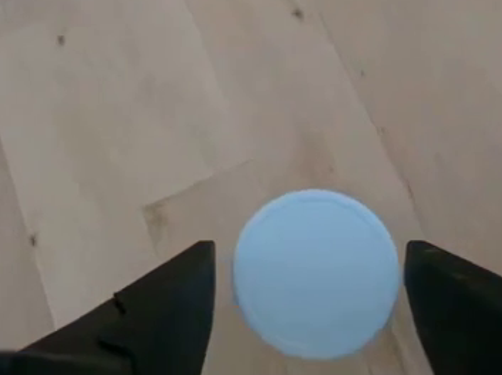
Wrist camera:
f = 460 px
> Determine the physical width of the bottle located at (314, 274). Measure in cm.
It measures about 3.6 centimeters.
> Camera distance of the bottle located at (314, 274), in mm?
The camera is 98 millimeters from the bottle located at (314, 274).
